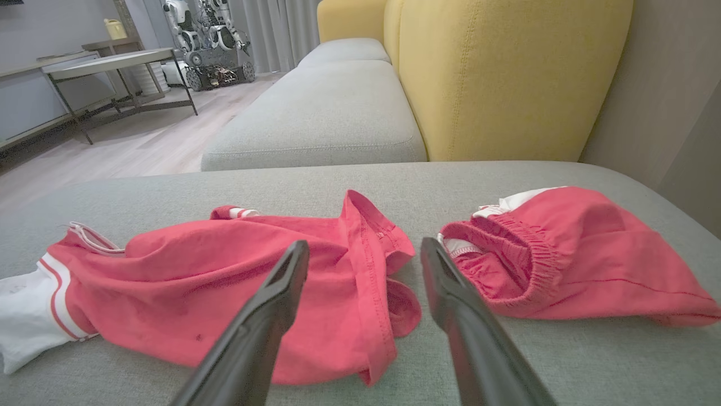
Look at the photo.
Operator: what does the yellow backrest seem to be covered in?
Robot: woven upholstery fabric
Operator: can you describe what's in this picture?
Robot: a gripper is reaching over two red and white pieces of clothing lying on a gray couch, with a yellow backrest, a table and a robot in the background.
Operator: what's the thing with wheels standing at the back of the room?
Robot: it looks like a robot with a wheeled base.
Operator: How far away does the elastic waistband at (546, 261) sit from the point where this was shot? Roughly is fine.
Robot: Somewhere near 0.20 m.
